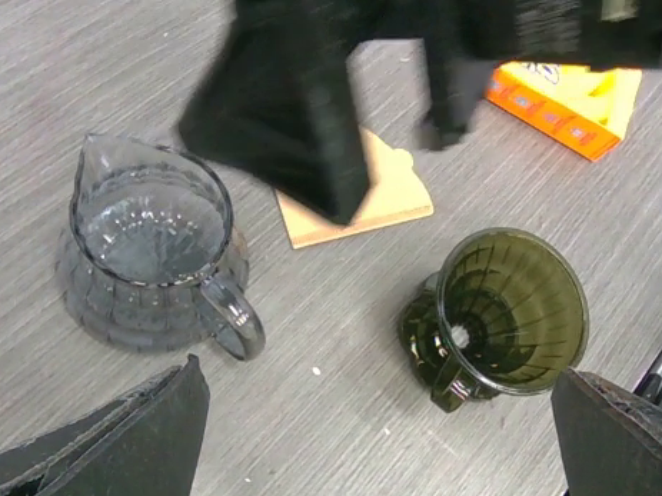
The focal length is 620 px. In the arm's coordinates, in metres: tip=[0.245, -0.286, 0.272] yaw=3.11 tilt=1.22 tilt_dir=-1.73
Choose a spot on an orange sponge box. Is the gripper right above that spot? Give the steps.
Orange sponge box: at (575, 102)
Where the gripper would land: (251, 460)
Offset right in the picture ≈ 0.230 m
Offset up in the picture ≈ 0.283 m
Picture right, in the arm's axes = (cos(yaw), sin(yaw)) = (cos(3.11), sin(3.11)) = (-1.000, 0.032)
Picture up, in the arm's axes = (-sin(yaw), cos(yaw)) = (-0.032, -1.000)
Move = offset right * picture right + offset up * picture up = 0.230 * (-1.000, 0.032) + 0.283 * (-0.032, -1.000) = (-0.239, -0.276) m
Target = tip + move = (0.245, -0.286) + (-0.239, -0.276) = (0.006, -0.562) m
Distance to move = sqrt((-0.239)^2 + (-0.276)^2) = 0.365 m
Lined up (within 0.02 m)? 0.365 >= 0.02, so no
